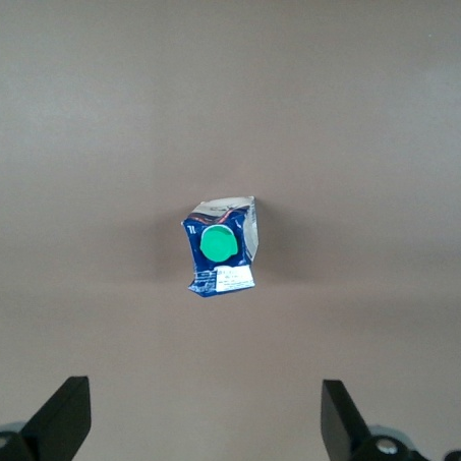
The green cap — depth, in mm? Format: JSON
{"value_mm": 361}
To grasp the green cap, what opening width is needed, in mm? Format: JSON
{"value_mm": 33}
